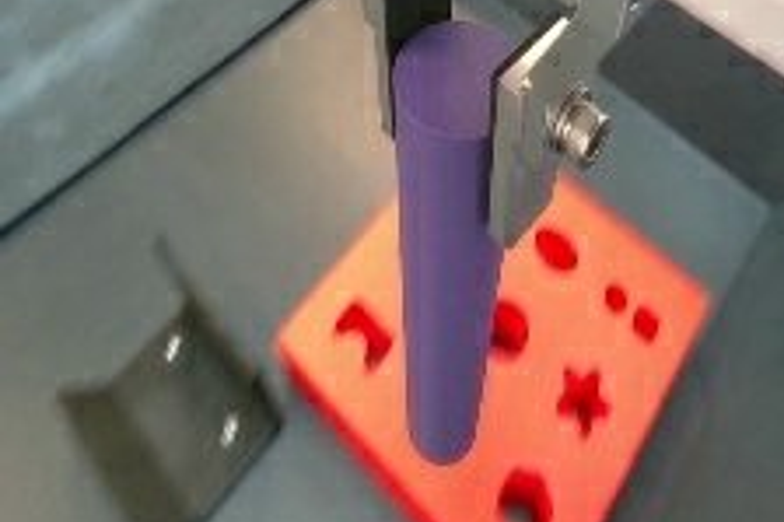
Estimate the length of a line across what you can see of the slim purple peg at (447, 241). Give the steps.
Physical size ≈ 2.8 cm
Opposite edges: (399, 239), (493, 243)
Size in pixels = √((493 - 399)² + (243 - 239)²) = 94 px
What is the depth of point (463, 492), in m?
0.347
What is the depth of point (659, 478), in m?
0.375
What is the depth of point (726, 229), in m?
0.499
